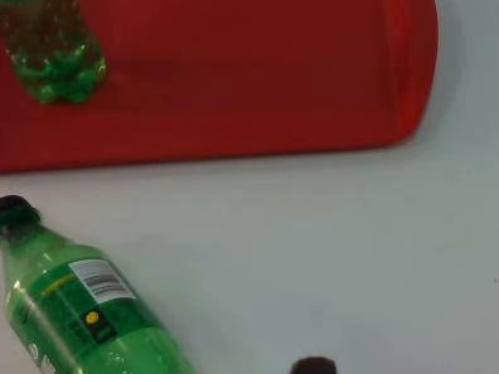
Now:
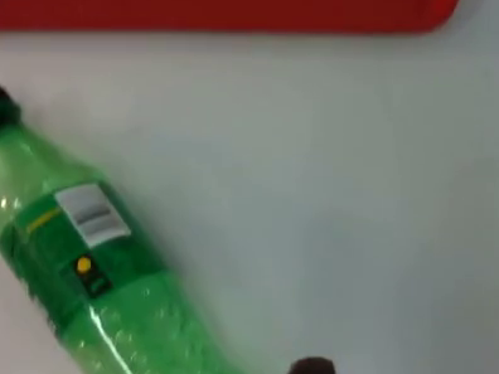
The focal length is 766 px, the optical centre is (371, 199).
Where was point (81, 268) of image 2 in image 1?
[89, 320]
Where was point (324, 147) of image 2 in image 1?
[313, 236]
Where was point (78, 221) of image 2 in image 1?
[88, 283]
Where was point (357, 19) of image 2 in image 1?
[337, 137]
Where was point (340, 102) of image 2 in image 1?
[326, 200]
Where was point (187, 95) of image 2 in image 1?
[189, 206]
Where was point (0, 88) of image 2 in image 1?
[21, 198]
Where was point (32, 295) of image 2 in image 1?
[40, 358]
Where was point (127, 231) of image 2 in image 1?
[132, 296]
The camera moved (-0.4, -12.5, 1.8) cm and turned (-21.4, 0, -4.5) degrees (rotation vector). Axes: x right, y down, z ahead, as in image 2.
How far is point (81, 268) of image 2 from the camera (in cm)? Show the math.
Same point in image 1: (89, 320)
Lens distortion: small
With the camera's turn undone = (89, 320) rotated by (21.4, 0, 4.5) degrees = (87, 7)
Parallax in y = 7 − 268 = -261 px
Pixels from centre = 7 − 199 = -192 px
Depth = (focal length × move down − pixels from centre × move ahead) ÷ parallax = (766 × (-12.5) − (-192) × 1.8) ÷ (-261) = (-9575 − (-345.6)) ÷ (-261) = -9229.4 ÷ (-261) = 35.4 cm
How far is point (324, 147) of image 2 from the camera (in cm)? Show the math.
Same point in image 1: (313, 236)
Lens distortion: small
With the camera's turn undone = (313, 236) rotated by (21.4, 0, 4.5) degrees = (319, -64)
Parallax in y = -64 − 147 = -211 px
Pixels from centre = -64 − 199 = -263 px
Depth = (focal length × move down − pixels from centre × move ahead) ÷ parallax = (766 × (-12.5) − (-263) × 1.8) ÷ (-211) = (-9575 − (-473.4)) ÷ (-211) = -9101.6 ÷ (-211) = 43.1 cm
